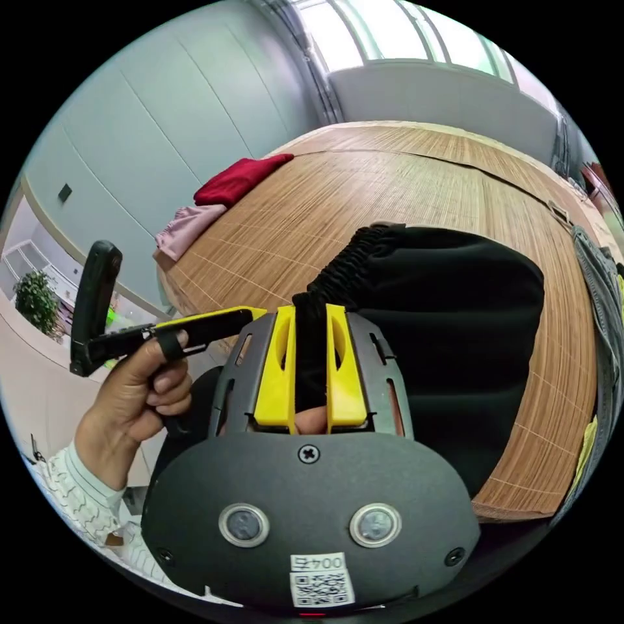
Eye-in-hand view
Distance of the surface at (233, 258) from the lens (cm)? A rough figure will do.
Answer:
Approx. 37 cm.
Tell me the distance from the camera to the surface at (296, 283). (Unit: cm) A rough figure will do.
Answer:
Approx. 28 cm.
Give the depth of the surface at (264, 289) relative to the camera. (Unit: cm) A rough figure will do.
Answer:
Approx. 30 cm.
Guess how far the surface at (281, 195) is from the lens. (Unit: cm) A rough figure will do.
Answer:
Approx. 46 cm.
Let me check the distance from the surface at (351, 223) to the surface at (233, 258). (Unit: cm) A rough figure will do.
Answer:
Approx. 26 cm.
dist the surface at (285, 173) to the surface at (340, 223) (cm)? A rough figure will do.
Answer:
Approx. 47 cm.
